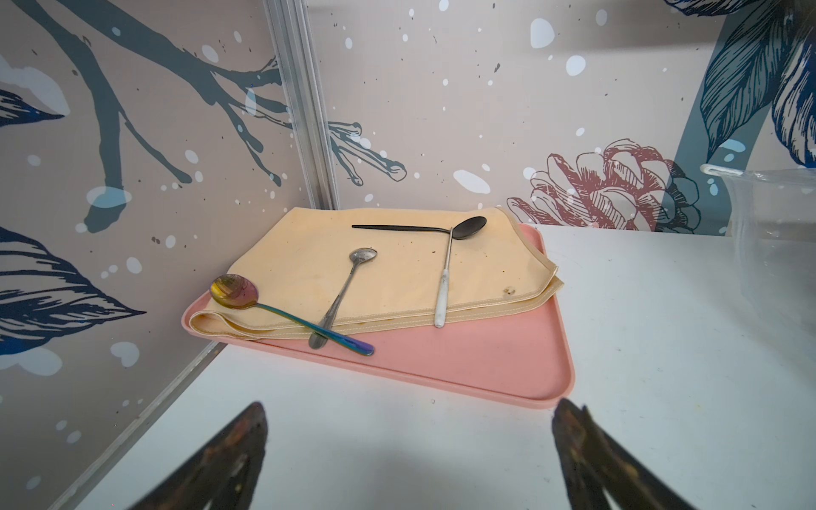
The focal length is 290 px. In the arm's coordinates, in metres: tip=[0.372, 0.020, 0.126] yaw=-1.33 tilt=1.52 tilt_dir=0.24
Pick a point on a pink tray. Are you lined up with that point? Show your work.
Pink tray: pixel (485, 362)
Going straight down, the gripper lands: below the image
Gap right in the image ≈ 0.062 m
Gap up in the image ≈ 0.106 m
Image right, in the arm's axes = (cos(yaw), sin(yaw)) = (cos(-1.33), sin(-1.33)) = (0.238, -0.971)
Image up, in the arm's axes = (-sin(yaw), cos(yaw)) = (0.971, 0.238)
Move = gap right × image right + gap up × image up = 0.062 × (0.238, -0.971) + 0.106 × (0.971, 0.238) = (0.118, -0.035) m
Goal = tip + move = (0.372, 0.020) + (0.118, -0.035) = (0.490, -0.015) m
Length of the move = √(0.118² + (-0.035)²) = 0.123 m
Lined up (within 0.02 m)? 0.123 ≥ 0.02, so no
